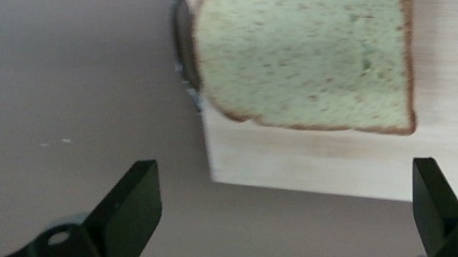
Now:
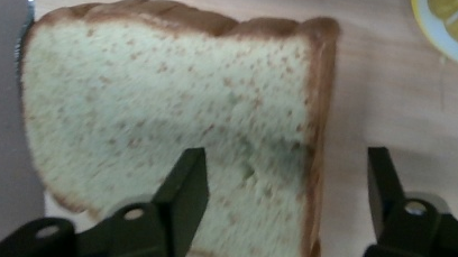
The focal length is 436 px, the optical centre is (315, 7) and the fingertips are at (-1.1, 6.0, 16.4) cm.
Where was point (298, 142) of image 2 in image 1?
[399, 37]
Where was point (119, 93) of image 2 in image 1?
[270, 31]
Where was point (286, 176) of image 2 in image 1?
[393, 62]
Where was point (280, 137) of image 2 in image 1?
[386, 37]
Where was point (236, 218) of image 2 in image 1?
[361, 97]
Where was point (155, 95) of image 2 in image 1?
[297, 27]
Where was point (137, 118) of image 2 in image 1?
[285, 45]
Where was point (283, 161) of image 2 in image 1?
[390, 52]
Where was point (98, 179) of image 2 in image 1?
[258, 93]
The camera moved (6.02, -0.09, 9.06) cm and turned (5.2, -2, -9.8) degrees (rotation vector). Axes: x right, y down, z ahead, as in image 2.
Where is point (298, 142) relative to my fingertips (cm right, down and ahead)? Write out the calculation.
In image 1: (399, 37)
Lens distortion: small
Without the rotation = (399, 37) rotated by (-5.2, 2, 9.8) degrees = (406, 93)
Disparity in x = 406 - 298 = 108 px
Pixels from centre = 406 - 315 = 91 px
Depth = (focal length · move right - pixels from centre · move ahead) / disparity = (436 · 6.02 - 91 · 9.06) / 108 = (2624.72 - 824.46) / 108 = 1800.26 / 108 = 16.7 cm
Right of the camera = (x - centre x) · depth / focal length = (298 - 315) · 16.7 / 436 = -0.7 cm
Down from the camera = (y - centre y) · depth / focal length = (142 - 7) · 16.7 / 436 = 5.2 cm
Offset = (right, down, depth) - fingertips = (-0.7, 5.2, 16.7) - (-1.1, 6.0, 16.4) = (0.4, -0.8, 0.3) cm
Between the fingers? yes
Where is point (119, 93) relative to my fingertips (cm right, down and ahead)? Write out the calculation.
In image 1: (270, 31)
Lens distortion: small
Without the rotation = (270, 31) rotated by (-5.2, 2, 9.8) degrees = (278, 64)
Disparity in x = 278 - 119 = 159 px
Pixels from centre = 278 - 315 = -37 px
Depth = (focal length · move right - pixels from centre · move ahead) / disparity = (436 · 6.02 - (-37) · 9.06) / 159 = (2624.72 - (-335.22)) / 159 = 2959.94 / 159 = 18.6 cm
Right of the camera = (x - centre x) · depth / focal length = (119 - 315) · 18.6 / 436 = -8.4 cm
Down from the camera = (y - centre y) · depth / focal length = (93 - 7) · 18.6 / 436 = 3.7 cm
Offset = (right, down, depth) - fingertips = (-8.4, 3.7, 18.6) - (-1.1, 6.0, 16.4) = (-7.3, -2.3, 2.2) cm
Between the fingers? no
